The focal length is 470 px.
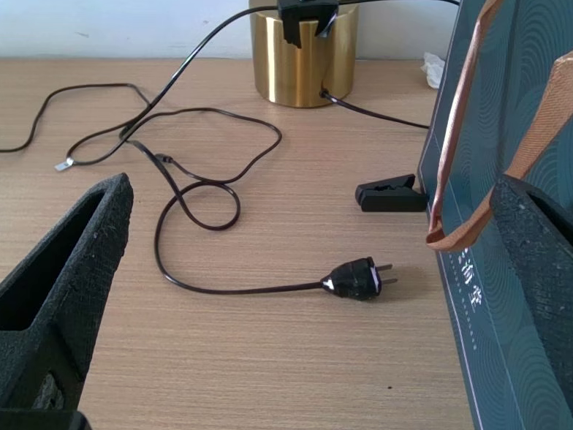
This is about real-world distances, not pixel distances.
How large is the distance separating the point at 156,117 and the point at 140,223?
0.159 metres

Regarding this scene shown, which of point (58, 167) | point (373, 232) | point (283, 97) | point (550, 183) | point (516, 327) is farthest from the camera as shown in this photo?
point (283, 97)

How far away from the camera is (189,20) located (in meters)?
0.574

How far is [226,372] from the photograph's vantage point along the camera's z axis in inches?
12.64

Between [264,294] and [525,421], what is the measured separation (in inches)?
7.49

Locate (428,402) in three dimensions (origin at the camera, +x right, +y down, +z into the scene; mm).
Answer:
(91, 120, 307)

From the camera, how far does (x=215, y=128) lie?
1.661ft

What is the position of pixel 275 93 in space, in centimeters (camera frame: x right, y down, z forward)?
(-1.3, -13.6, 52.1)

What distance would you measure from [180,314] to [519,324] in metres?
0.226

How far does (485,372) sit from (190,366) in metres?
0.189

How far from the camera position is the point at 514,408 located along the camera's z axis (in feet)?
0.822

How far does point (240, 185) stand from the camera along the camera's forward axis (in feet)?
1.467

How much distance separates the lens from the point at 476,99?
0.303m

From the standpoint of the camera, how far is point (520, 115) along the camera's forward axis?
0.814 ft

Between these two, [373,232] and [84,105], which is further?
[84,105]

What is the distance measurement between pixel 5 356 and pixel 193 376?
0.877 ft

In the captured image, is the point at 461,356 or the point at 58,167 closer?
the point at 461,356

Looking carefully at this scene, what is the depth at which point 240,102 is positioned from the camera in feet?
1.770

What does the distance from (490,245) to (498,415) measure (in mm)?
97

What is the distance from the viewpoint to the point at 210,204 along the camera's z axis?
0.431 m

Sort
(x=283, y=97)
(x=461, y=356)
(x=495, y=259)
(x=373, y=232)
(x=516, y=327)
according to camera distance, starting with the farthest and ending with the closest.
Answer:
1. (x=283, y=97)
2. (x=373, y=232)
3. (x=461, y=356)
4. (x=495, y=259)
5. (x=516, y=327)

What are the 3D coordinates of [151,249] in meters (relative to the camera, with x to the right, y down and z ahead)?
(-0.114, 0.028, 0.396)
